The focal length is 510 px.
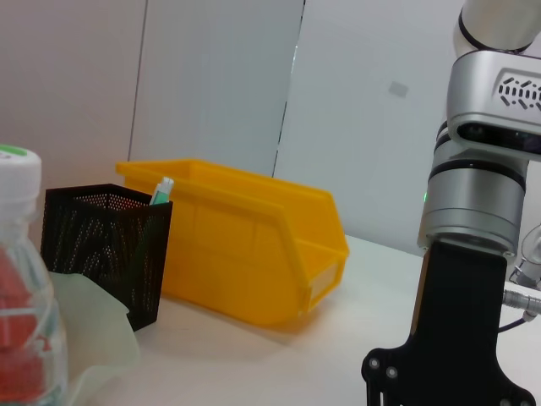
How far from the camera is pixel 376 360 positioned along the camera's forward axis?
280 millimetres

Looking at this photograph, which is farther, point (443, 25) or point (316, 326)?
point (443, 25)

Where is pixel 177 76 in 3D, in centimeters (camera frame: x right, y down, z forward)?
(-11.2, -16.7, 66.9)

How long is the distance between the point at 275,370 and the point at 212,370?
0.05 metres

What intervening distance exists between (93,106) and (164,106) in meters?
0.12

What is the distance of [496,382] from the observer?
264 mm

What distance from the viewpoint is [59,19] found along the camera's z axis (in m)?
0.49

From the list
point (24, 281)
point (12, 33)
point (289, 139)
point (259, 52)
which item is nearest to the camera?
point (24, 281)

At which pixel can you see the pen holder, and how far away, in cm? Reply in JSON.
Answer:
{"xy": [102, 245], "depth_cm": 38.7}

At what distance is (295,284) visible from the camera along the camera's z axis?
1.484 ft

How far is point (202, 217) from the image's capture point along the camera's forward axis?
18.92 inches

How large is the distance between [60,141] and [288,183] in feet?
0.80

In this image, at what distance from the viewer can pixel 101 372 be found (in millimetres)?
258

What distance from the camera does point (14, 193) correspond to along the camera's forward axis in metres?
0.15

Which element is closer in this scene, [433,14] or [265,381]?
[265,381]

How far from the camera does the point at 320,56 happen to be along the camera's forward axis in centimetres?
92.8

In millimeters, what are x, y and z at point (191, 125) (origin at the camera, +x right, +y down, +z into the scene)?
(-103, -112, 721)

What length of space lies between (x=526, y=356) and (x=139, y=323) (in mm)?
388
